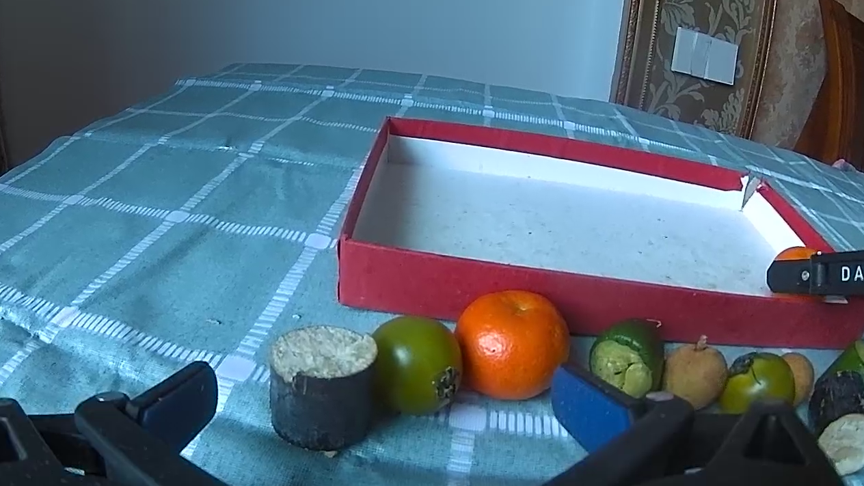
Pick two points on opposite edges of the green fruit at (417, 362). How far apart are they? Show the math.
Physical size ~ 3.4 cm
Opposite edges: (416, 316), (420, 413)
Size in the image = sqrt((420 - 416)**2 + (413 - 316)**2) = 97 px
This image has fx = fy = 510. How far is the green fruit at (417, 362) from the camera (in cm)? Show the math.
Distance from the camera = focal length * physical size / size in the image = 510 * 3.4 / 97 = 17.9 cm
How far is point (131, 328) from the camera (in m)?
0.20
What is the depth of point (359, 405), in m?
0.15
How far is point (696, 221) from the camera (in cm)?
33.3
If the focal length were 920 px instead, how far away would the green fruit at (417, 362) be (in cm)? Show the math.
Distance from the camera = focal length * physical size / size in the image = 920 * 3.4 / 97 = 32.2 cm
